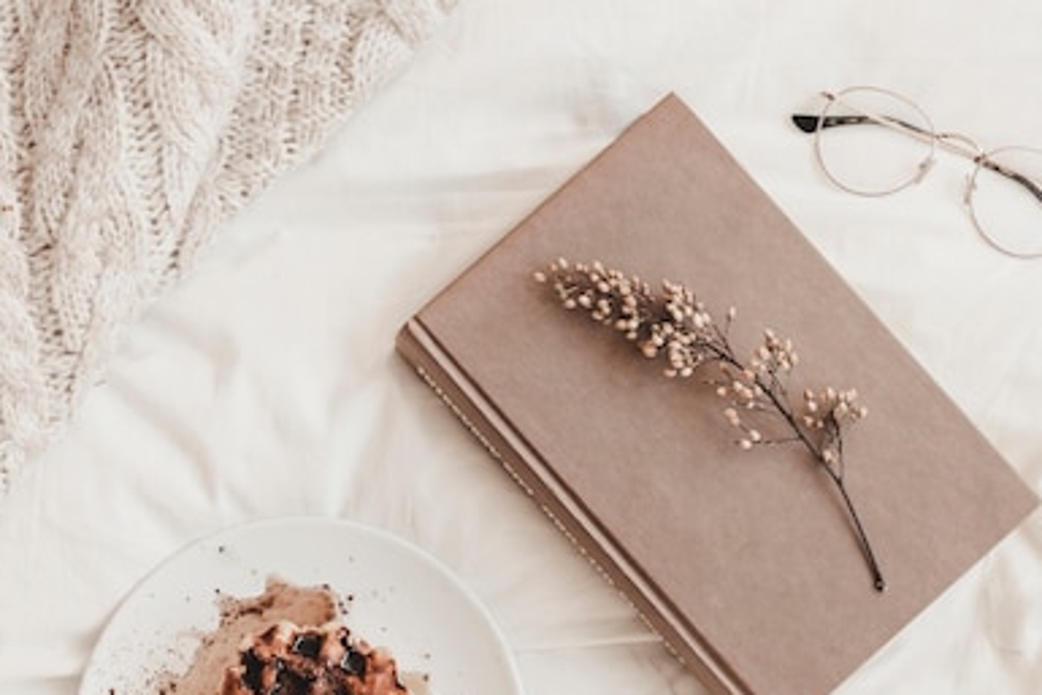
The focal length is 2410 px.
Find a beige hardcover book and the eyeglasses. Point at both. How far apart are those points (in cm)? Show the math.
Beige hardcover book: at (675, 439), depth ~ 104.5 cm
Eyeglasses: at (994, 182), depth ~ 109.9 cm
Difference across the image ~ 19.1 cm
Depth difference = 109.9 - 104.5 = 5.4 cm
Total distance = sqrt(difference across the image**2 + depth difference**2) = sqrt(19.1**2 + 5.4**2) = 19.8 cm
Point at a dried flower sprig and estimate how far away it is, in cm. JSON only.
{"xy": [721, 369], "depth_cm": 104.7}
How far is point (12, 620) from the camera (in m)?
1.045
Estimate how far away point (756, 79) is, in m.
1.094
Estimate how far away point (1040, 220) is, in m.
1.098
